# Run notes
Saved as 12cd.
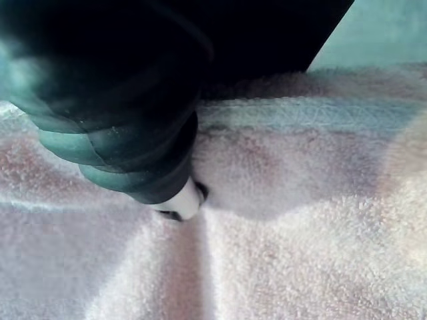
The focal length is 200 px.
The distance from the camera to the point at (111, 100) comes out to 45 millimeters.
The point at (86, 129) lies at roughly 51 millimeters from the camera.
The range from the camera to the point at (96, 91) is 43 millimeters.
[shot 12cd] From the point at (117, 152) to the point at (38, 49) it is 26 millimeters.
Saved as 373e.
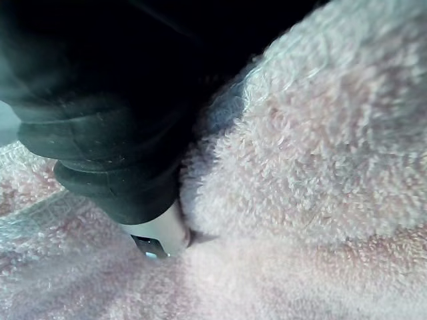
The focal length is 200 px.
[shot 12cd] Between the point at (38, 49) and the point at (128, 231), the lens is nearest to the point at (38, 49).
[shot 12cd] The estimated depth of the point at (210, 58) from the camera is 58 millimeters.
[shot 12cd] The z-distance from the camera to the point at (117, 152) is 54 millimeters.
